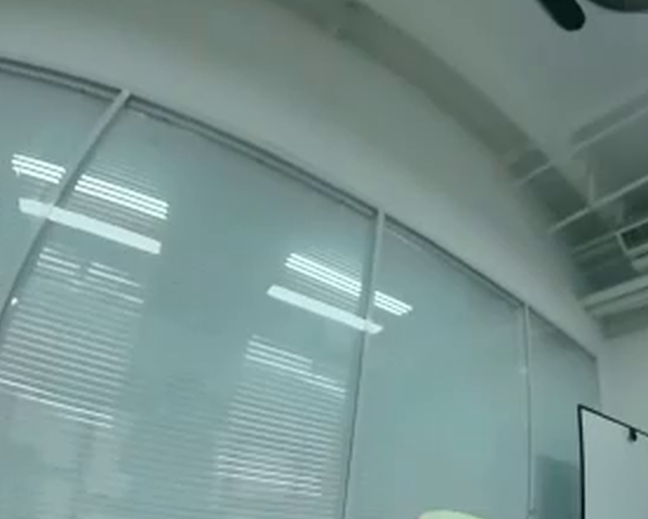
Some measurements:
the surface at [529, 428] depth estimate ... 157.4 cm
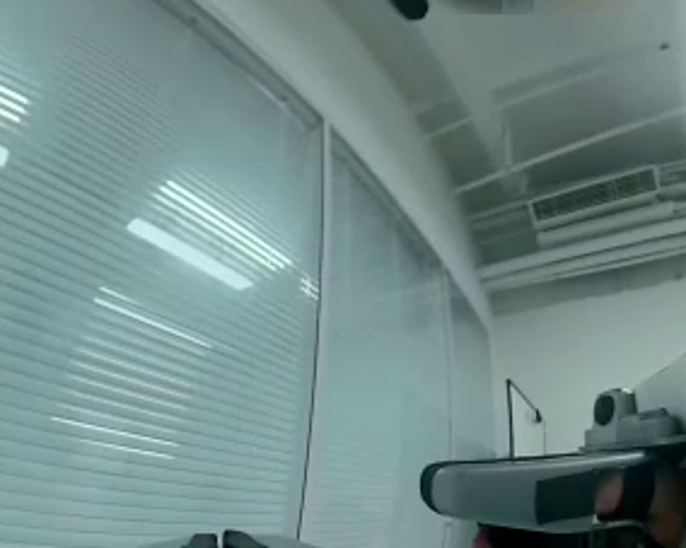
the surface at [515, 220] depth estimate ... 324.2 cm
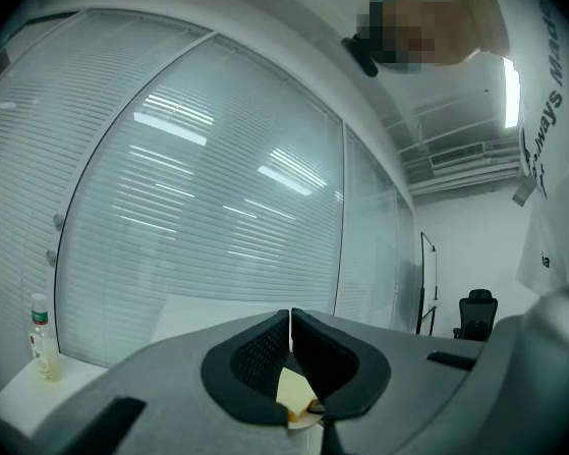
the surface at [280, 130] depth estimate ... 67.3 cm
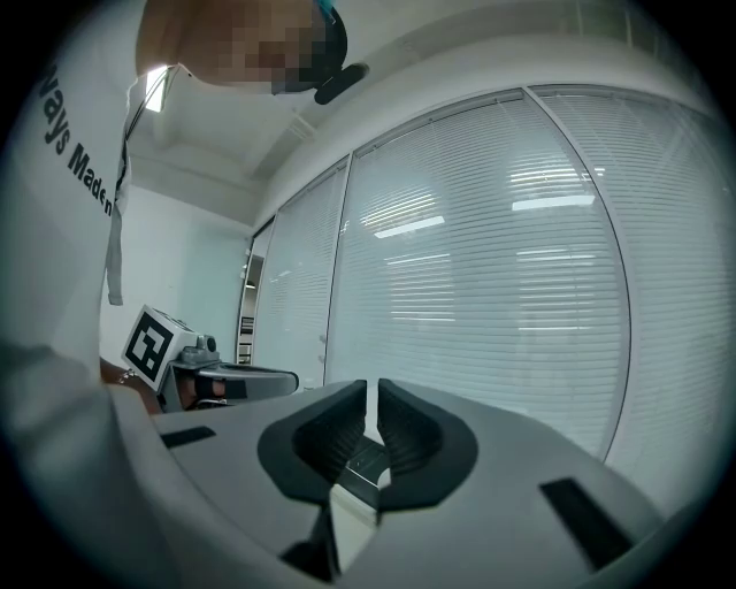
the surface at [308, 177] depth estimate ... 133.5 cm
